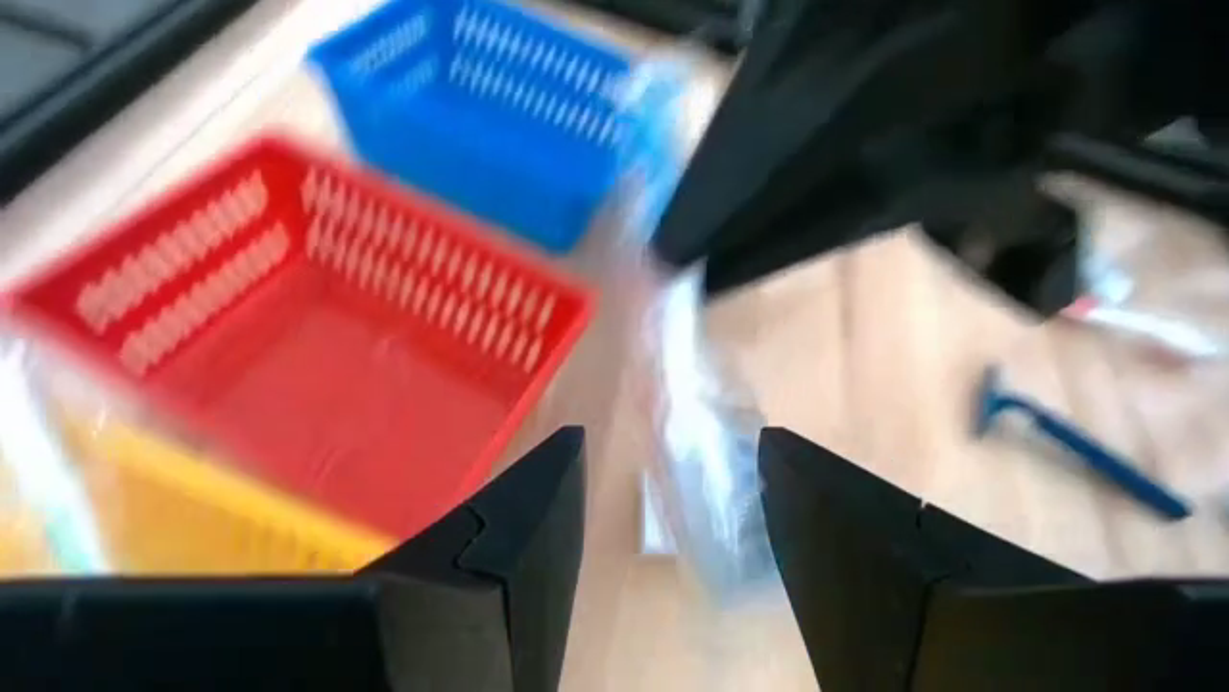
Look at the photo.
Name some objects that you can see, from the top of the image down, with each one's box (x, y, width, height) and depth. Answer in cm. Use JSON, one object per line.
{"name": "blue plastic basket", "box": [311, 0, 323, 252], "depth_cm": 36.8}
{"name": "red plastic basket", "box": [12, 136, 581, 400], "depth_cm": 26.3}
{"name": "yellow plastic basket", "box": [0, 421, 396, 156], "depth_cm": 17.5}

